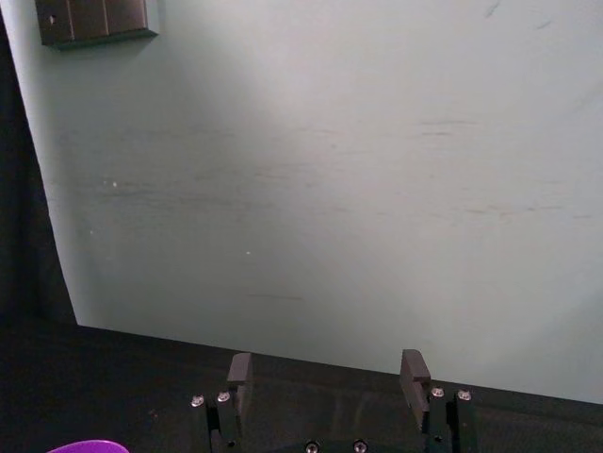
Q1. Let me know the depth of the spot at (x=215, y=121).
A1. about 72.0 cm

Q2. If you stretched a string from the spot at (x=215, y=121) straight to the spot at (x=388, y=145), how long would it be?
A2. about 33.4 cm

Q3. Relative to the camera, is the spot at (x=138, y=78) nearer than the spot at (x=392, y=146)? Reply YES or NO.
A3. NO

Q4. The spot at (x=57, y=128) to the spot at (x=392, y=146), how far?
A4. about 74.4 cm

Q5. i need the depth for the spot at (x=346, y=247)
A5. about 68.9 cm

Q6. When you look at this photo, can you tell me which of the two, the spot at (x=121, y=125) or the spot at (x=388, y=145), is positioned farther away from the camera that took it?
A6. the spot at (x=121, y=125)

